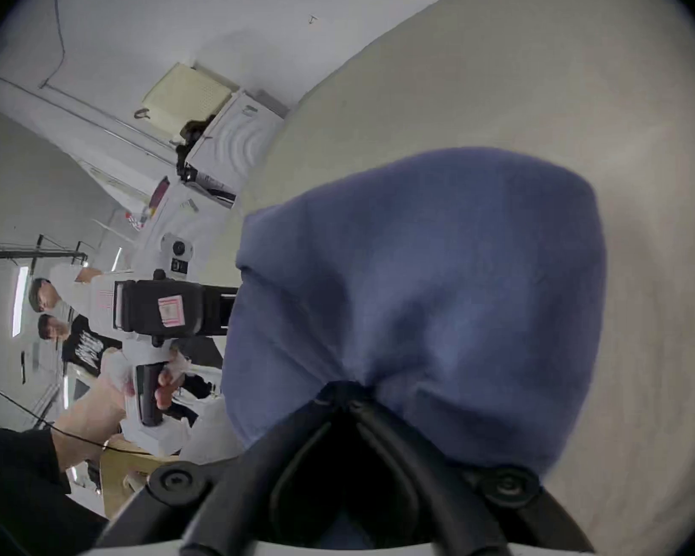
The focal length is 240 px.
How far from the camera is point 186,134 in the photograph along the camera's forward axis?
3.119ft

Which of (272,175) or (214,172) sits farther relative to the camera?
(214,172)

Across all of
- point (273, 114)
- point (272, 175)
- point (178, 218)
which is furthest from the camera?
point (273, 114)

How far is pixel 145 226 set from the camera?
2.849 ft

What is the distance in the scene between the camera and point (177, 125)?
100.0 centimetres

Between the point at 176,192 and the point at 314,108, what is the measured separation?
80.9cm

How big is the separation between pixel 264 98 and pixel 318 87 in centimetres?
58.4

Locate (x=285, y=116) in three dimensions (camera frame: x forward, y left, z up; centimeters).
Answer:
(124.4, 38.3, 98.8)

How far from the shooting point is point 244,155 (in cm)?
112.4

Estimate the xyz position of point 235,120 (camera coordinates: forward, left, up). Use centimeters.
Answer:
(105.9, 62.2, 86.9)

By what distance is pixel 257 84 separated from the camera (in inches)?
43.84

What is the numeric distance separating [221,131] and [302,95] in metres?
0.517

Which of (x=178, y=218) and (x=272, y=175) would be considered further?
(x=178, y=218)

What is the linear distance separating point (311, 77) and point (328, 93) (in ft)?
2.276

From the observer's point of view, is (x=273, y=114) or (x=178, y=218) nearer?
(x=178, y=218)

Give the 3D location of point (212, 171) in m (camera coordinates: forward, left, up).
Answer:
(1.028, 0.686, 0.537)

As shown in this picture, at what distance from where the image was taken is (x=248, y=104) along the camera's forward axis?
1.089 metres

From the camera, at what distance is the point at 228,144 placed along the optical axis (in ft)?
3.479

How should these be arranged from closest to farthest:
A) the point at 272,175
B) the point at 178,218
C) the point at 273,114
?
the point at 272,175 → the point at 178,218 → the point at 273,114

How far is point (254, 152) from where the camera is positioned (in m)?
1.156

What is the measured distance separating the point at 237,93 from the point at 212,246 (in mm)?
911

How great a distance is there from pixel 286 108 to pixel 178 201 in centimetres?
91.3

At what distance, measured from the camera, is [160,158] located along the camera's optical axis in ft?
4.780
